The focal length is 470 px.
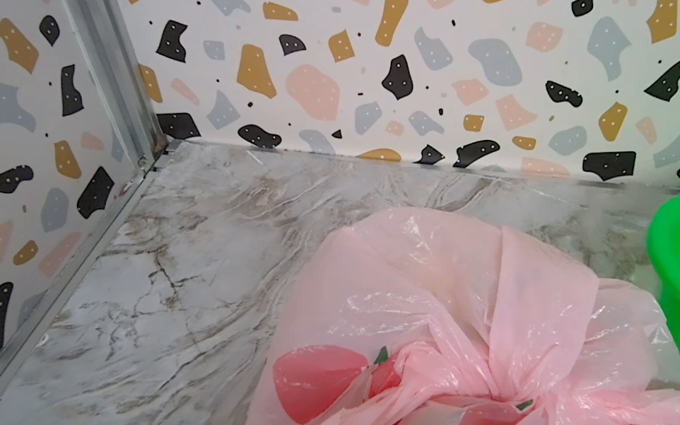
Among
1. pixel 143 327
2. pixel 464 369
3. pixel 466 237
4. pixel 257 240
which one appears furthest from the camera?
pixel 257 240

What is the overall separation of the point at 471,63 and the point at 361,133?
140 mm

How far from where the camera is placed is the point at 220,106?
1.837ft

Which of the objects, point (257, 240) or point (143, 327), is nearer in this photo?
point (143, 327)

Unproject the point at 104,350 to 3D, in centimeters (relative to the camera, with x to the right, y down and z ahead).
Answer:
(-17.1, 9.7, 37.1)

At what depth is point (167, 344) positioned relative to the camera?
37.1 cm

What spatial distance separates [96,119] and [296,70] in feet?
0.694

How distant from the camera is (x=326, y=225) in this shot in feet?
1.500

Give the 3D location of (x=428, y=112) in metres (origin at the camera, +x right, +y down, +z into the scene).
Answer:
(0.098, -0.098, 0.512)

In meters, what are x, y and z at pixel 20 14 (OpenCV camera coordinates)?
(-0.259, -0.150, 0.443)

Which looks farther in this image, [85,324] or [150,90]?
[150,90]

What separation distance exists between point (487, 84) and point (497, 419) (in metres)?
0.353

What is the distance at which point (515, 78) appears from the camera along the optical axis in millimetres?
471

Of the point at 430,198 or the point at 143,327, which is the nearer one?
the point at 143,327

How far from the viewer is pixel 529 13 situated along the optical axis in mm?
432

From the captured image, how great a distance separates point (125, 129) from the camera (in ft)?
1.846

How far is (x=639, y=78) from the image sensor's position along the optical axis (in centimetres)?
44.4

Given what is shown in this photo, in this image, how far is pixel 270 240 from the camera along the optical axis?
445 mm

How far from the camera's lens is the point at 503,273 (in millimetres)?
249

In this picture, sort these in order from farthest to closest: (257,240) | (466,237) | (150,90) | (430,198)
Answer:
(150,90)
(430,198)
(257,240)
(466,237)

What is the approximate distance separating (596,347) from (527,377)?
4.8 centimetres

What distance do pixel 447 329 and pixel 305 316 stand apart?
73 millimetres
